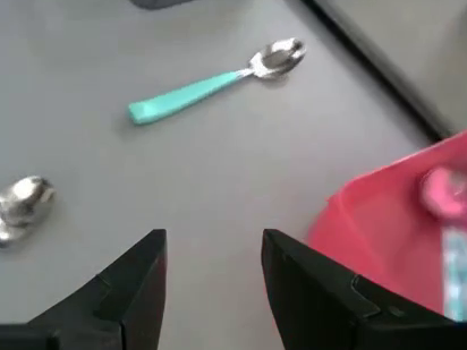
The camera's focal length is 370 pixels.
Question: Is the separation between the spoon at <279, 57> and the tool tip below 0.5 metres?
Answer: yes

